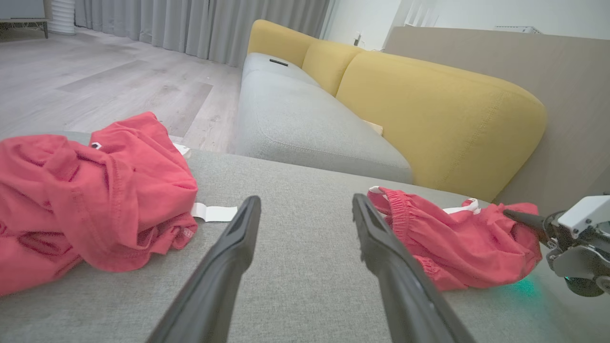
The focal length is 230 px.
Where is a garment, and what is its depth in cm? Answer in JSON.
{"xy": [96, 203], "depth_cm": 14.8}
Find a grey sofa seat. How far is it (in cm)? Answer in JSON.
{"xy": [299, 129], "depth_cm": 68.2}
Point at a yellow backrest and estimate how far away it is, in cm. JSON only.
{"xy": [462, 120], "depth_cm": 70.4}
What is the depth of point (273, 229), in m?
0.262
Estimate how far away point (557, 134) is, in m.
0.709
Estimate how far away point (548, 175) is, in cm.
72.0
